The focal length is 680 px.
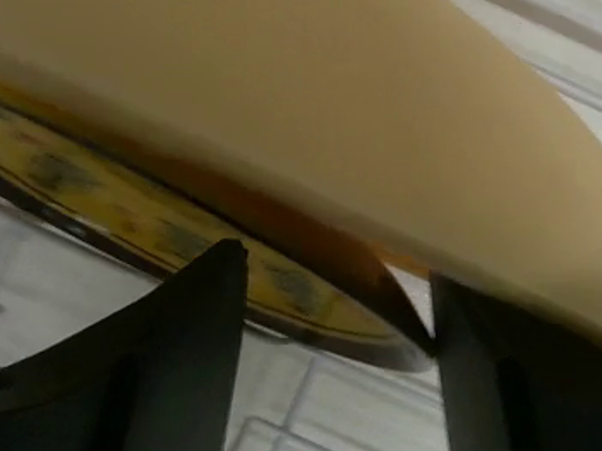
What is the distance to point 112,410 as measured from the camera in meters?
0.07

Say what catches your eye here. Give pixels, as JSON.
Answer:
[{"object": "tan plate", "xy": [239, 6]}]

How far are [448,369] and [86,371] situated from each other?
0.203ft

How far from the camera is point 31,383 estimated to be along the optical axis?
0.257 ft

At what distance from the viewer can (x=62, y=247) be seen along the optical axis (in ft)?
0.80

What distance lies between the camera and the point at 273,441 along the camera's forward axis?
24.4cm

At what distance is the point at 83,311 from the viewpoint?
0.808 feet

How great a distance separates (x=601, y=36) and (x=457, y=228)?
0.19m

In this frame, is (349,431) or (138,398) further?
(349,431)

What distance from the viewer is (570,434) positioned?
0.159ft

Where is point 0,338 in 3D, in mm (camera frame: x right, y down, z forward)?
(-104, 39, 249)

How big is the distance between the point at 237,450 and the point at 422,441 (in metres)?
0.06

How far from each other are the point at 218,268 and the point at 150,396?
42 mm

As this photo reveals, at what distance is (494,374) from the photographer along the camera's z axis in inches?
3.04

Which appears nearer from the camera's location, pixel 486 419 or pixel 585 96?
pixel 486 419

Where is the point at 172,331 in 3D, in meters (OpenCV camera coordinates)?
(-0.018, 0.014, 0.097)

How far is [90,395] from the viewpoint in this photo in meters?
0.07
